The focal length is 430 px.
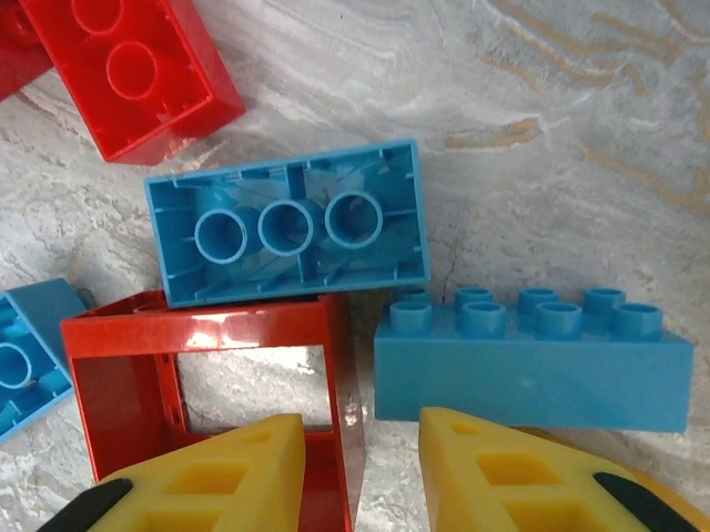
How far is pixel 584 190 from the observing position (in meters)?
0.110

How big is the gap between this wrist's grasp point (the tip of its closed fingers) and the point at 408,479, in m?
0.049

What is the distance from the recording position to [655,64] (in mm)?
104

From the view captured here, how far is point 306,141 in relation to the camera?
0.117 metres

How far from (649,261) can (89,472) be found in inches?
7.25

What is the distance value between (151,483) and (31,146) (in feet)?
0.378

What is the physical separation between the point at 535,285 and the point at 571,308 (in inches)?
0.89

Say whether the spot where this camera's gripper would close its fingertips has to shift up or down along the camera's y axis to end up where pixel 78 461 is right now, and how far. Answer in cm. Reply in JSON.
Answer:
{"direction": "down", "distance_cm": 3.1}

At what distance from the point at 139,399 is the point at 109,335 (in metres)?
0.033

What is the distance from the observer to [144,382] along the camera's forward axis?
0.415 feet

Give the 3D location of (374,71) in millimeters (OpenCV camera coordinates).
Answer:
(5, -51, 112)

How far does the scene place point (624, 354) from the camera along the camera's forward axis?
0.086 m

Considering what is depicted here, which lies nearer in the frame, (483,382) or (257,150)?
(483,382)

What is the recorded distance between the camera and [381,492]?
13.2 cm

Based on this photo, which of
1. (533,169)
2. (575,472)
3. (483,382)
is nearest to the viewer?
(575,472)

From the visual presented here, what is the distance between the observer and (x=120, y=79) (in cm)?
9.9

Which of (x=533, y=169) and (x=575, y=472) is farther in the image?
(x=533, y=169)

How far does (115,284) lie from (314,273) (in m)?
0.065

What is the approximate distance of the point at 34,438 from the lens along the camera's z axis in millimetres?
145

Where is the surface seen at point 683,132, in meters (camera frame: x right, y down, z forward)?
(0.080, -0.033, 0.105)

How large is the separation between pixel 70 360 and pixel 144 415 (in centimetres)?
3.2

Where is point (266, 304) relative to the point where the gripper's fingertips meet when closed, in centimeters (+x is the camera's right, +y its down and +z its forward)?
(-2.1, -2.7, 0.5)

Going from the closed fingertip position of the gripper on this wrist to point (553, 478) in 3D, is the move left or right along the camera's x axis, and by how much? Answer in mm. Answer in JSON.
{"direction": "right", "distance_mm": 28}

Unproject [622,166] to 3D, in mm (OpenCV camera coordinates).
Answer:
(67, -25, 108)

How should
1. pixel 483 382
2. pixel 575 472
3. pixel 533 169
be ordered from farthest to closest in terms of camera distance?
pixel 533 169
pixel 483 382
pixel 575 472

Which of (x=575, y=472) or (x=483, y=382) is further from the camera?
(x=483, y=382)

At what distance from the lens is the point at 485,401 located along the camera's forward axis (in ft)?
0.299
